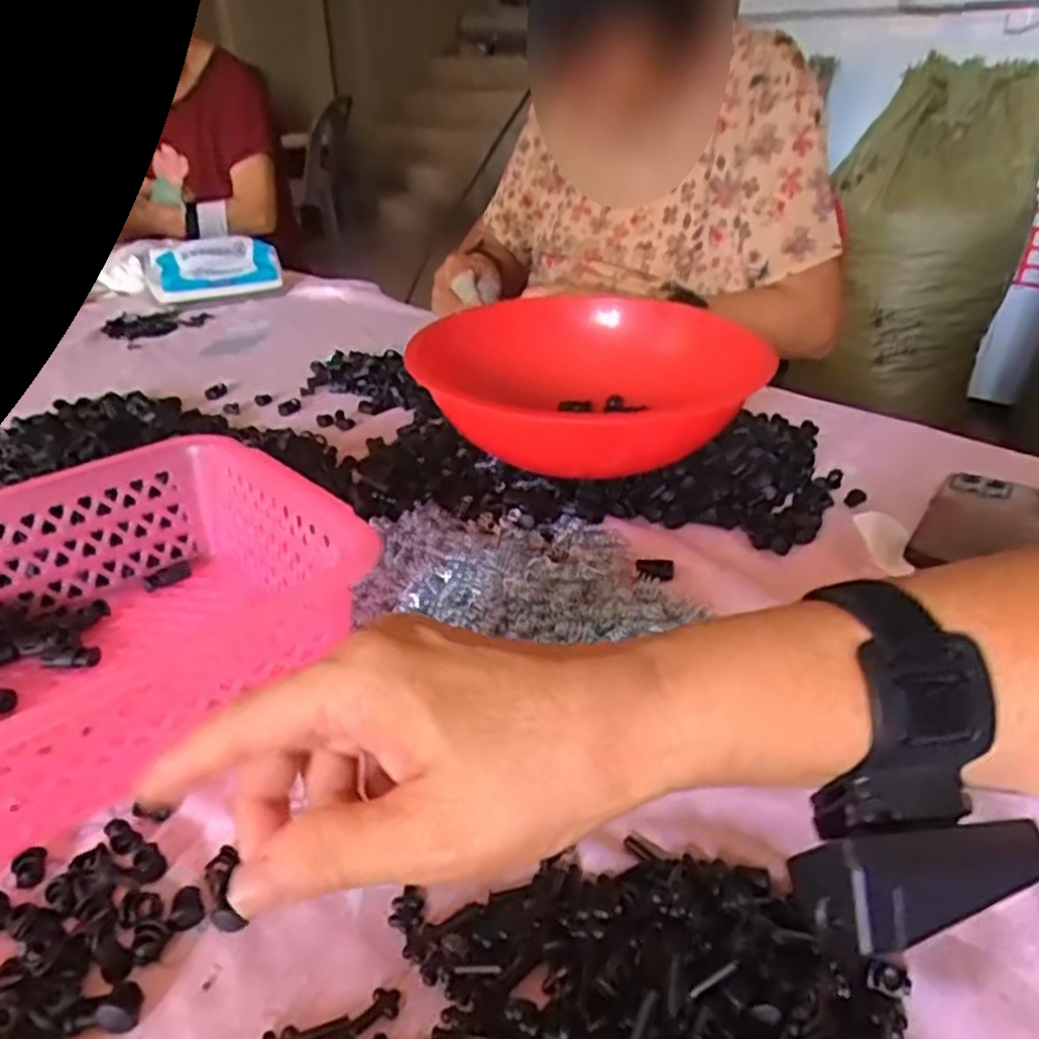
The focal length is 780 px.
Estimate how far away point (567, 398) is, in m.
0.511
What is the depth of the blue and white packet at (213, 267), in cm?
104.4
